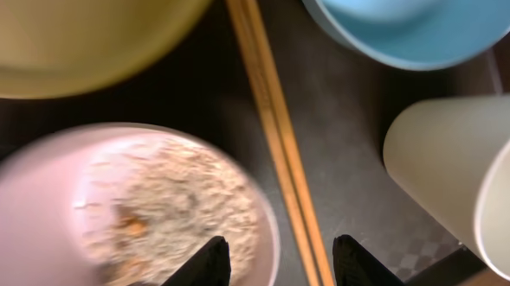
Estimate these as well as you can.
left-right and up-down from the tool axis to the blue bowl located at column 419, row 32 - 72 mm right and 64 mm up
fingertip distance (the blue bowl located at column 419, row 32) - 127 mm
